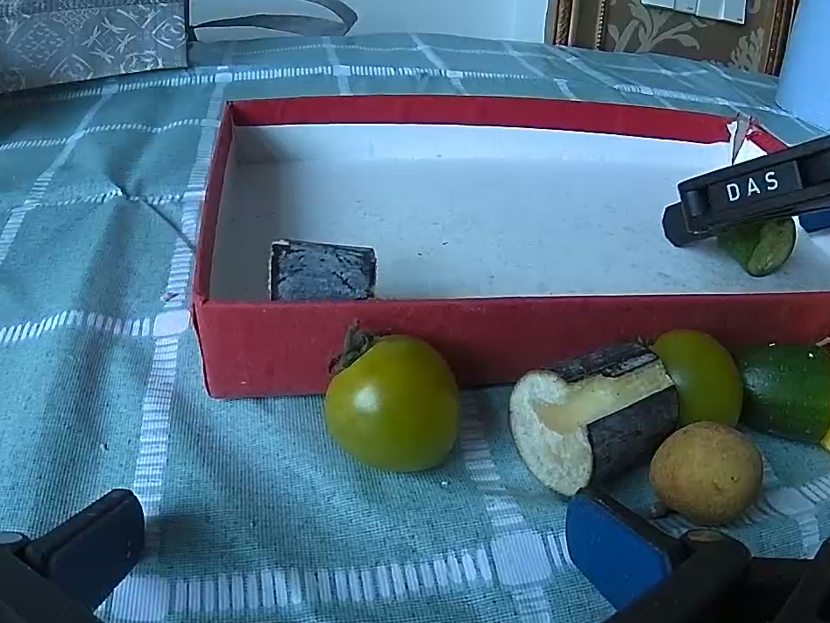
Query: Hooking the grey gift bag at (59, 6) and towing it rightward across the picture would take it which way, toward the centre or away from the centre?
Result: Toward the centre.
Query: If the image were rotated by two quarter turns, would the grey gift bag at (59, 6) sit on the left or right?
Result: Right.
